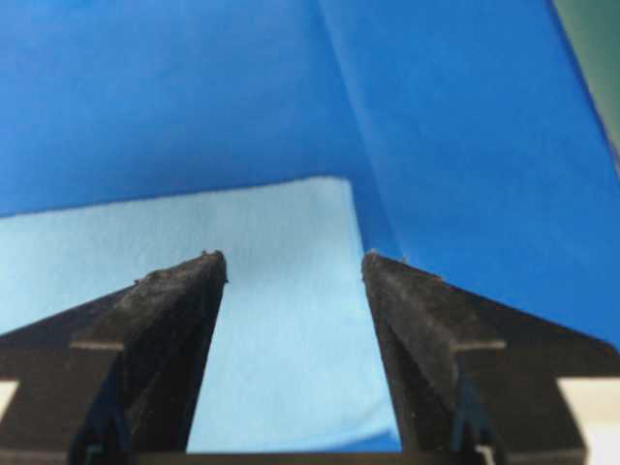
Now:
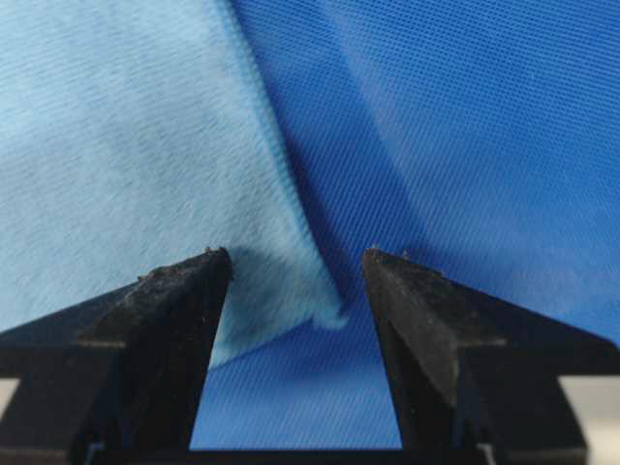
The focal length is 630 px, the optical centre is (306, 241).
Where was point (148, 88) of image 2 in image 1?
[314, 298]
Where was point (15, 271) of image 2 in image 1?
[230, 377]
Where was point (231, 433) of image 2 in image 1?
out of view
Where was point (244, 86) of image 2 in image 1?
[361, 307]
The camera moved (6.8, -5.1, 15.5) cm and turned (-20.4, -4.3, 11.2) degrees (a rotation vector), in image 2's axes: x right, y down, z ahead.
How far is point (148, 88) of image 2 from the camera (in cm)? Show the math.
In image 1: (314, 298)
Lens distortion: small
Without the rotation = (314, 298) rotated by (20.4, 4.3, -11.2) degrees = (351, 63)
Parallax in x = 351 - 148 = 203 px
Pixels from centre = 351 - 306 = 45 px
Depth = (focal length * move right - pixels from centre * move ahead) / parallax = (630 * 6.8 - 45 * 15.5) / 203 = (4284 - 697.5) / 203 = 3586.5 / 203 = 17.7 cm
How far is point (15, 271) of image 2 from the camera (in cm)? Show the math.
In image 1: (230, 377)
Lens distortion: small
Without the rotation = (230, 377) rotated by (20.4, 4.3, -11.2) degrees = (284, 159)
Parallax in x = 284 - 15 = 269 px
Pixels from centre = 284 - 306 = -22 px
Depth = (focal length * move right - pixels from centre * move ahead) / parallax = (630 * 6.8 - (-22) * 15.5) / 269 = (4284 - (-341)) / 269 = 4625 / 269 = 17.2 cm
